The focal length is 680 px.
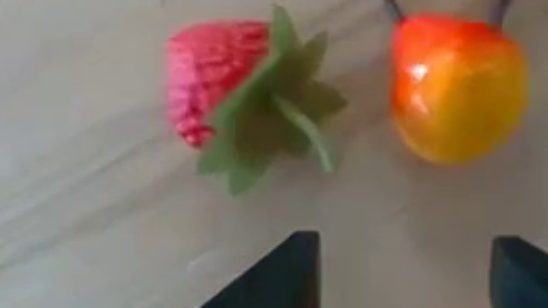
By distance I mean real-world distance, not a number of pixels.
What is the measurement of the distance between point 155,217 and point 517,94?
91mm

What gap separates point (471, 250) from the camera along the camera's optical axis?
0.527 feet

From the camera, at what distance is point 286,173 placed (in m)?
0.166

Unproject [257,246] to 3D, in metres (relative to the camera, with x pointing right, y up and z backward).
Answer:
(-0.004, -0.023, -0.166)

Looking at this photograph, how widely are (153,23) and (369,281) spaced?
8.3 cm

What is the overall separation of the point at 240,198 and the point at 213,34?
0.042m

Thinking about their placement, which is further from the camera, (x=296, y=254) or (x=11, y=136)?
(x=11, y=136)

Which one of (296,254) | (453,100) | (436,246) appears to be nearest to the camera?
(296,254)

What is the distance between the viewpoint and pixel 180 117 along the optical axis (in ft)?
0.476

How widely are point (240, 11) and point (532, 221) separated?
89mm

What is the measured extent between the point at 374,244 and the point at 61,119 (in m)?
0.083

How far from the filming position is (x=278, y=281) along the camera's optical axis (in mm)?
84

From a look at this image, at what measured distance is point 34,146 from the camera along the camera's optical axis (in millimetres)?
173

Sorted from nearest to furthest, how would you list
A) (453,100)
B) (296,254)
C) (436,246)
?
(296,254), (453,100), (436,246)

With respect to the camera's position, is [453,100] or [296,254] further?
[453,100]

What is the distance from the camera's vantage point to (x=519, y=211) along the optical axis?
16.0 cm

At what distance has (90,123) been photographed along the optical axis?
0.172 m

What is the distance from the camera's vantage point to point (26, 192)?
0.173 metres

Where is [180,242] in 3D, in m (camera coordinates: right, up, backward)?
(-0.022, -0.022, -0.168)

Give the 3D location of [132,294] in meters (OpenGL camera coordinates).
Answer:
(-0.034, -0.034, -0.169)

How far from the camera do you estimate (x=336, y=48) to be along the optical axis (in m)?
0.166

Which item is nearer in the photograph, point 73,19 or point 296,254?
point 296,254
